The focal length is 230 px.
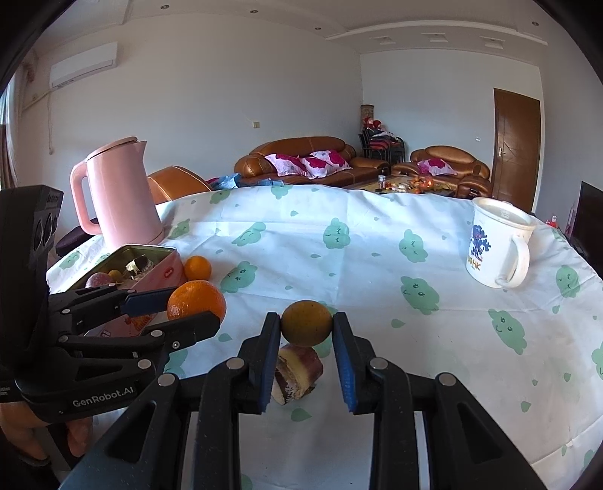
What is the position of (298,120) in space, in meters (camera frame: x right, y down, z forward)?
(-0.085, -2.073, 2.991)

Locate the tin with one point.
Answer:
(150, 264)

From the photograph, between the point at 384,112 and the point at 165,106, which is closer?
the point at 165,106

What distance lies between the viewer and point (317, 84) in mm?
2963

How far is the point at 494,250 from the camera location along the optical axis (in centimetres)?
20.8

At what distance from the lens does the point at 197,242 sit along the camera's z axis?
1.267ft

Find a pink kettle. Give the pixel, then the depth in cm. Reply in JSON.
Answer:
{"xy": [120, 195], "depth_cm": 31.6}

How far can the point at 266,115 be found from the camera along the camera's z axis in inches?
103.26

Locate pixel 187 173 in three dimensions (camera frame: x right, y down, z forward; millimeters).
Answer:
(-755, -554, 1279)

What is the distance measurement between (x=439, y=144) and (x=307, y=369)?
14.271 feet

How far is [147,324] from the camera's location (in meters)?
0.21

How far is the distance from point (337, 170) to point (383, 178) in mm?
1163

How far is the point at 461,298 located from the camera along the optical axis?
0.22 metres

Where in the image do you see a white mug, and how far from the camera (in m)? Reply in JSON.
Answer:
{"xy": [497, 245], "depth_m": 0.202}

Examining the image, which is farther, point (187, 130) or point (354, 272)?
point (187, 130)

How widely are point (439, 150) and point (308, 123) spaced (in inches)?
83.97

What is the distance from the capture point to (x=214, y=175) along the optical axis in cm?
246.0

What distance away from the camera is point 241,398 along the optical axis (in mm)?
62

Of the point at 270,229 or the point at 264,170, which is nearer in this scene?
the point at 270,229

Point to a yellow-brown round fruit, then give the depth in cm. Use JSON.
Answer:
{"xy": [306, 328], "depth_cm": 11.1}

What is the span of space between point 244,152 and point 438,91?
342.4 cm
